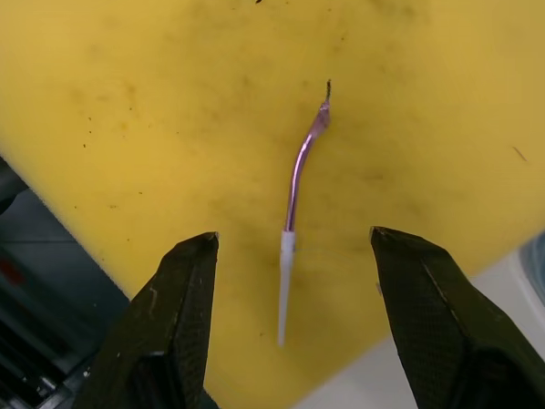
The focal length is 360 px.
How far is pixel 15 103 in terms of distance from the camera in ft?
0.355

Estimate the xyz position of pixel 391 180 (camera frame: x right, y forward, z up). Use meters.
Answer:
(0.040, 0.122, 0.008)

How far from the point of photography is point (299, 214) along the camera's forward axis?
12.1 centimetres

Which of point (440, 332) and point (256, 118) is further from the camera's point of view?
point (256, 118)

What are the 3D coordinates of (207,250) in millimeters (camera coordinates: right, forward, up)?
(-18, 97, -13)

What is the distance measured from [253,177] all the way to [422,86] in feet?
0.205

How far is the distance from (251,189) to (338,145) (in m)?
0.032

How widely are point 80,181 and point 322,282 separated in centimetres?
8.9

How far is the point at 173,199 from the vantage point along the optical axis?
0.118m

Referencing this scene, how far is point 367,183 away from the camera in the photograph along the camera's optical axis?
121 millimetres

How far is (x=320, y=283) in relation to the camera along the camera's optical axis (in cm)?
12.7

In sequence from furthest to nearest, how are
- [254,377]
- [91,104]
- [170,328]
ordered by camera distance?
[254,377] > [91,104] > [170,328]

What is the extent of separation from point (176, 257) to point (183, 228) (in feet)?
0.112

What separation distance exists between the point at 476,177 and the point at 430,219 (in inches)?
0.84

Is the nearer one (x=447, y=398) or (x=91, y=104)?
(x=447, y=398)

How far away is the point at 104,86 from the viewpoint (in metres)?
0.109

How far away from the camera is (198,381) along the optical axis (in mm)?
75

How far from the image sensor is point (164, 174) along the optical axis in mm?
116

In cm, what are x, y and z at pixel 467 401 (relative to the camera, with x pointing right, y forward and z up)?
(3.4, 6.3, -3.5)

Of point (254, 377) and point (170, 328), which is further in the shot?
point (254, 377)

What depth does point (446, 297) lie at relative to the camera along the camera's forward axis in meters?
0.067

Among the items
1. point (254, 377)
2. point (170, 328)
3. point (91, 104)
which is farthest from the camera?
point (254, 377)
